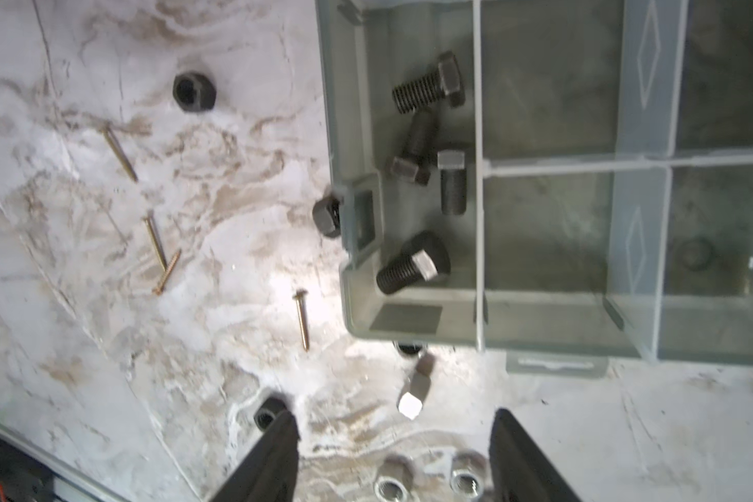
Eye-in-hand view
From the camera's view, which of right or left makes the statement 'the silver nut near 393,477 lies to the ___ of the black nut near 194,93' true? Answer in JSON.
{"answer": "right"}
A curtain is raised over the photo from its bottom edge. Which of the thin brass screw near 157,290 or the silver nut near 393,477 gets covered first? Answer in JSON.
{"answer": "the silver nut"}
After the black nut near 194,93 and the silver nut near 393,477 trade places, the black nut near 194,93 ends up on which side of where it started in the image, right or left? Answer in JSON.
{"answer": "right"}
